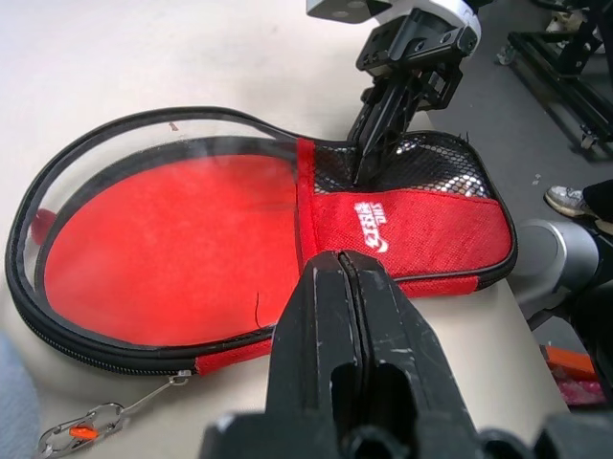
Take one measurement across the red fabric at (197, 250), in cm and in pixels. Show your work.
Actual size ≈ 13.0 cm
Opposite edges: (49, 255), (295, 248)
Size in the image = √((295 − 49)² + (255 − 248)²) = 246 px
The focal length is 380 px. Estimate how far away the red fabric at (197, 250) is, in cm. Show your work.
Distance from the camera = focal length × actual size ÷ size in the image = 380 × 13.0 ÷ 246 = 20.1 cm
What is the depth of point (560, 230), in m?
0.35
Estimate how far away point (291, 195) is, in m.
0.24
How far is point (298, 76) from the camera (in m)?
0.36
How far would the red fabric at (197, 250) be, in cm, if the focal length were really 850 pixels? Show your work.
Distance from the camera = focal length × actual size ÷ size in the image = 850 × 13.0 ÷ 246 = 44.9 cm
